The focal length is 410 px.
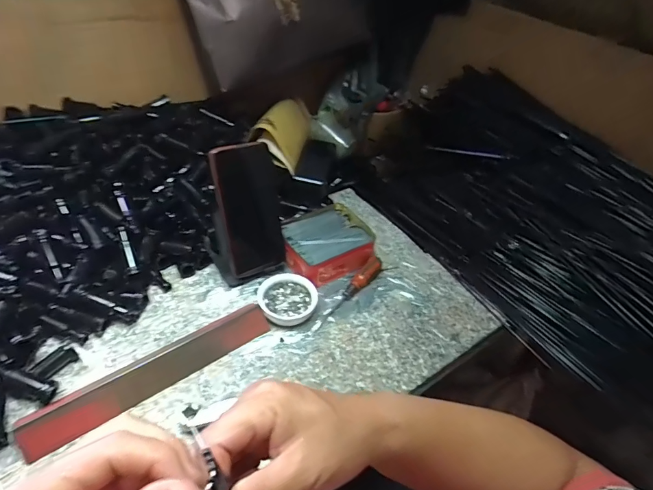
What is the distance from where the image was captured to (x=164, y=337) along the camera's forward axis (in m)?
0.488

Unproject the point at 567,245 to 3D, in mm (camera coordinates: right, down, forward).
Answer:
(346, 0, 582)

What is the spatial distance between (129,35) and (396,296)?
572 millimetres

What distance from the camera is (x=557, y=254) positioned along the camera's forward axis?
0.584 meters

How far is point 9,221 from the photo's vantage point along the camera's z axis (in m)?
0.502

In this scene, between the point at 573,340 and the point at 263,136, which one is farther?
the point at 263,136

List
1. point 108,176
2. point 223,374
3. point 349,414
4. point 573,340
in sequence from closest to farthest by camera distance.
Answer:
point 349,414 < point 223,374 < point 573,340 < point 108,176

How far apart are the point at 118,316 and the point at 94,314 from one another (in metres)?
0.028

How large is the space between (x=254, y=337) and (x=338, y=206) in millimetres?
252

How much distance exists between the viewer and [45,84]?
59.9 centimetres

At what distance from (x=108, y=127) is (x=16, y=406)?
0.383 m

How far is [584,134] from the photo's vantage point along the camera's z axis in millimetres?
656

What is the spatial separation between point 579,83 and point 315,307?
0.584 meters

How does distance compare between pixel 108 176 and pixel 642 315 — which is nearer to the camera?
pixel 642 315

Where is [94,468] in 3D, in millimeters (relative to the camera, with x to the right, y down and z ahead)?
(-97, 93, 169)

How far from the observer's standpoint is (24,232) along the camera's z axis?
1.646ft

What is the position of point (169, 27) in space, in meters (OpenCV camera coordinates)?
(-0.252, -0.349, 0.649)

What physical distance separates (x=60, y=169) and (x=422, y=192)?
563mm

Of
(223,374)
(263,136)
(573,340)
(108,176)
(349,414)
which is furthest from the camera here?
(263,136)

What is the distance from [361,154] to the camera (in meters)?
0.877

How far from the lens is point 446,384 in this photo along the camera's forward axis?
3.281 ft

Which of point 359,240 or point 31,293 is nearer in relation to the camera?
point 31,293

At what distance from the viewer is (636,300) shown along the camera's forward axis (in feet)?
1.629
